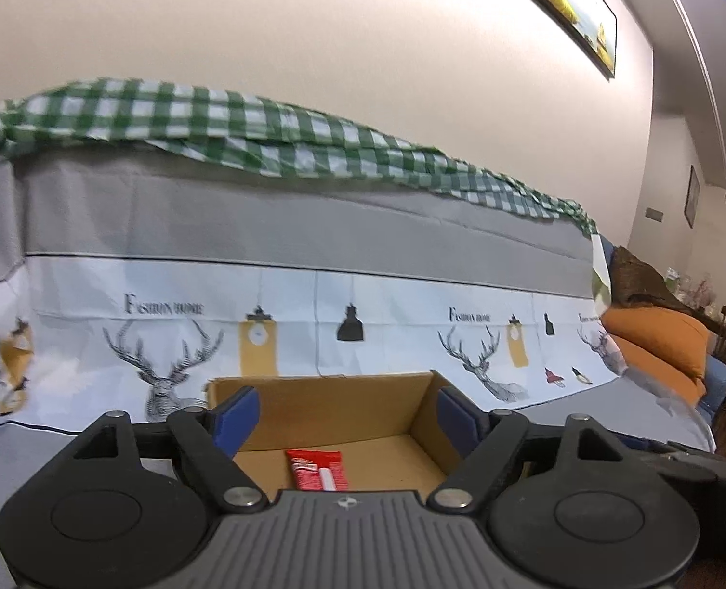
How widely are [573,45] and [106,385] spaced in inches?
70.43

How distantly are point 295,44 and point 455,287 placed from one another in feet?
2.11

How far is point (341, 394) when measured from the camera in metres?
0.39

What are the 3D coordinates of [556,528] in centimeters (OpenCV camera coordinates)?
(3.4, 4.0, 4.5)

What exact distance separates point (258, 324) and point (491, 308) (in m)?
0.54

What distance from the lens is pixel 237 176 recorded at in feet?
1.70

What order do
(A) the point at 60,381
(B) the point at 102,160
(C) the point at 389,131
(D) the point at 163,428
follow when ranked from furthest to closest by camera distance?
(C) the point at 389,131 > (B) the point at 102,160 > (A) the point at 60,381 > (D) the point at 163,428

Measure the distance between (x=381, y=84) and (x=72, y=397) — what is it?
0.87 m

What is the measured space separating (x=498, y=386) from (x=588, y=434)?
0.70m

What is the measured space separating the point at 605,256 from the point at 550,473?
149.9cm

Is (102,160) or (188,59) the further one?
(188,59)

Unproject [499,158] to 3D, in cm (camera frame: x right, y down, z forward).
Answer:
(41.4, -41.2, 96.9)

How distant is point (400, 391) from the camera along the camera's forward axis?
1.412ft

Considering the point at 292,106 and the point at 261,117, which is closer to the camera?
the point at 261,117

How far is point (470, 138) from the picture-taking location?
2.951ft

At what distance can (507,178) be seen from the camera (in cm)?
85.7

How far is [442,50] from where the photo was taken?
785mm

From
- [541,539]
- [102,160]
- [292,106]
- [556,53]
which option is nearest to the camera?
[541,539]

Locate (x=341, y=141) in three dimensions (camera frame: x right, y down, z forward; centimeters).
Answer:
(-3.7, -27.7, 60.5)

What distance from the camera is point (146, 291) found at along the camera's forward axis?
18.53 inches

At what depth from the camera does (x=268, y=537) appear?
47 mm

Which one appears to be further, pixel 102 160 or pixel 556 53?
pixel 556 53

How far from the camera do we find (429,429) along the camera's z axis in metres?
0.44
